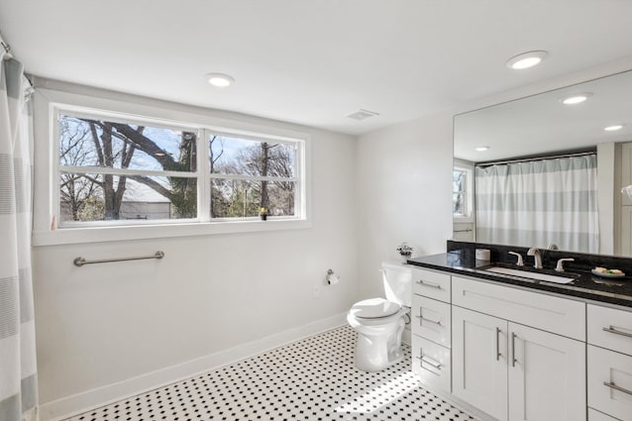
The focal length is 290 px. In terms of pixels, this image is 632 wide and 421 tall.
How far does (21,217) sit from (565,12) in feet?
8.98

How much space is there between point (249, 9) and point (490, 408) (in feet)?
7.91

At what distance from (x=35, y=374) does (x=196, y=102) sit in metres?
1.96

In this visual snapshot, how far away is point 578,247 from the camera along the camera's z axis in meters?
1.84

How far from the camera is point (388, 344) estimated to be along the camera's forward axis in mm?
2428

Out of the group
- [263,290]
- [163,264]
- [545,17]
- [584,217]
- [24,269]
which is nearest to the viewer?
[545,17]

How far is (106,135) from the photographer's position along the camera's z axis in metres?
2.14

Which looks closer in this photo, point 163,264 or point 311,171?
point 163,264

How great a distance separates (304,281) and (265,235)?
0.66m

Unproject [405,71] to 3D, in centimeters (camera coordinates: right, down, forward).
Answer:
(54, -84, 177)

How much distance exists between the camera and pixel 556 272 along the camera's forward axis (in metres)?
1.78

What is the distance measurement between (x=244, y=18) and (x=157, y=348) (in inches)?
89.1

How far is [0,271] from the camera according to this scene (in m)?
1.29

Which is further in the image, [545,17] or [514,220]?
[514,220]

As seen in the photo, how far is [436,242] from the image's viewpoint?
2.58m

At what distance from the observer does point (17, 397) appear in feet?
4.42

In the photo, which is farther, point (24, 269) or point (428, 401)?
point (428, 401)

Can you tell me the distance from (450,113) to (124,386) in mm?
3257

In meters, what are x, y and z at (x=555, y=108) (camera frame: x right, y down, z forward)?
(1.56, -0.67, 1.90)

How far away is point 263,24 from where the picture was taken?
1.32m

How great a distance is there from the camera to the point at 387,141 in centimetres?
300

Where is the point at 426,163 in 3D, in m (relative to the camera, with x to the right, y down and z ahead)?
(1.00, -0.42, 2.65)

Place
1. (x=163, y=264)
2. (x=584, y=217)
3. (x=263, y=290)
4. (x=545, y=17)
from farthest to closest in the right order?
(x=263, y=290)
(x=163, y=264)
(x=584, y=217)
(x=545, y=17)
